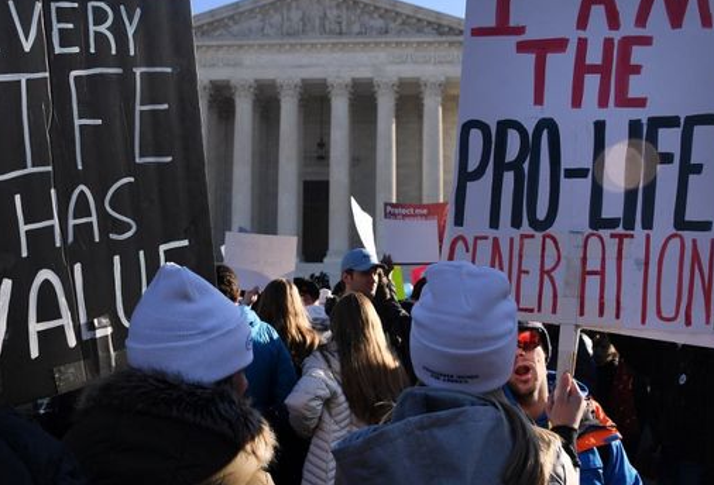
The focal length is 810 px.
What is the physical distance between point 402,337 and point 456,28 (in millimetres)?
33400

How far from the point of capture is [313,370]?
4306mm

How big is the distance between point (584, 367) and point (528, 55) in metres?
2.69

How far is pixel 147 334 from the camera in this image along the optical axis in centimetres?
228

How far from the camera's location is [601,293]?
10.9 ft

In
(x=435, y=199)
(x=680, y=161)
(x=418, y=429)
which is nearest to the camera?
(x=418, y=429)

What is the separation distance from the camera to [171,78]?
338 cm

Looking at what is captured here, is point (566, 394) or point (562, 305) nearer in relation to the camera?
point (566, 394)

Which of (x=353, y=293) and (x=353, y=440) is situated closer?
(x=353, y=440)

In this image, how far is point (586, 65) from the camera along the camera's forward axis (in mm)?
3461

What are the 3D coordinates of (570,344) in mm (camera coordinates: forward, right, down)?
(3259, 850, 407)

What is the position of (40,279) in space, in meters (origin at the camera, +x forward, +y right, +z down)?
(2.97, -1.17, 0.14)

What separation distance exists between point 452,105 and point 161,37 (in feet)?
126

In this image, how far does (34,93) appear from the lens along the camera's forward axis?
307 centimetres

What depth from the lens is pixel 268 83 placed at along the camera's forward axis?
38.5 meters

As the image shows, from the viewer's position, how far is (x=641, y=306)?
10.8 feet

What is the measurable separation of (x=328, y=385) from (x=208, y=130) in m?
36.9

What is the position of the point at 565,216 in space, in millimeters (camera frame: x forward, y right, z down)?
(3380, 858, -108)

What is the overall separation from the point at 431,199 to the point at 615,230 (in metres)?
33.7

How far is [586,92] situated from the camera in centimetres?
343

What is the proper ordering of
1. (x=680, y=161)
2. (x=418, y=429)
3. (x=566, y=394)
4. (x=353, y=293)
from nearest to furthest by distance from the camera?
(x=418, y=429) < (x=566, y=394) < (x=680, y=161) < (x=353, y=293)

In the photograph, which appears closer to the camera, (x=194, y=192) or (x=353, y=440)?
(x=353, y=440)

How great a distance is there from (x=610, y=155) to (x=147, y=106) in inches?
74.9
